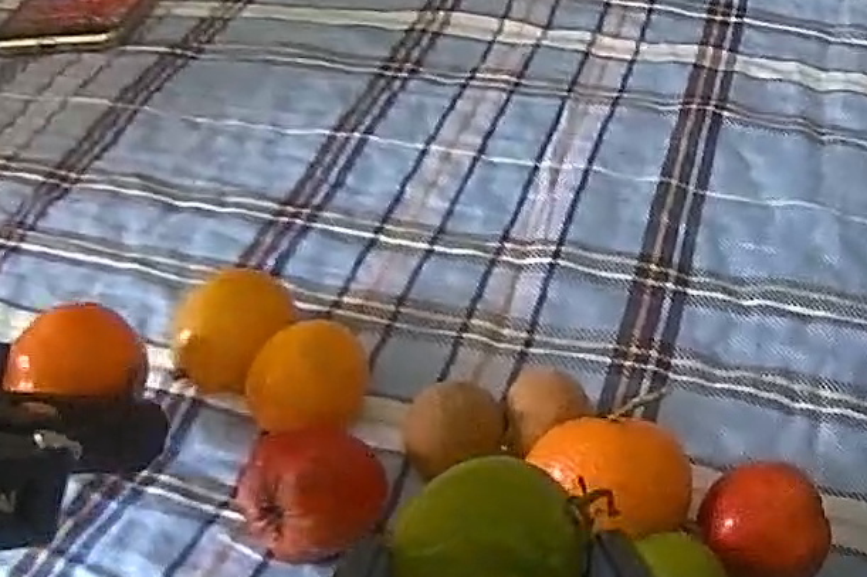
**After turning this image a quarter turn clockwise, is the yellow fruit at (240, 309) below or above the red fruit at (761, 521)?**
Above

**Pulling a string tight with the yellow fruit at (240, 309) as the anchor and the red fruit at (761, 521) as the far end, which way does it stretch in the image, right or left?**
Right

